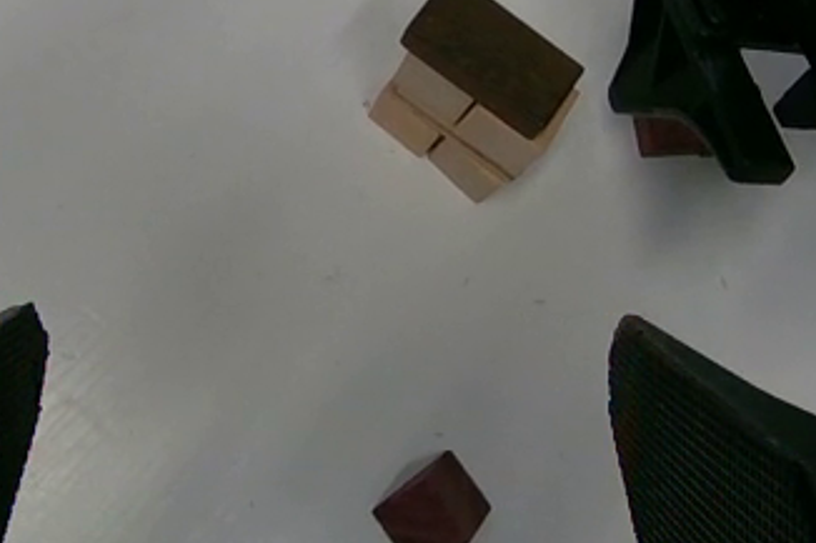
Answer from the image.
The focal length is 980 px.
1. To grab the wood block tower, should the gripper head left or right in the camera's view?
Right.
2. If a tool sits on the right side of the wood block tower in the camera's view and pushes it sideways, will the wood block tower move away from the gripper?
No.
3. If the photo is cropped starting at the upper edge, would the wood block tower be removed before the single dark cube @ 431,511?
Yes.
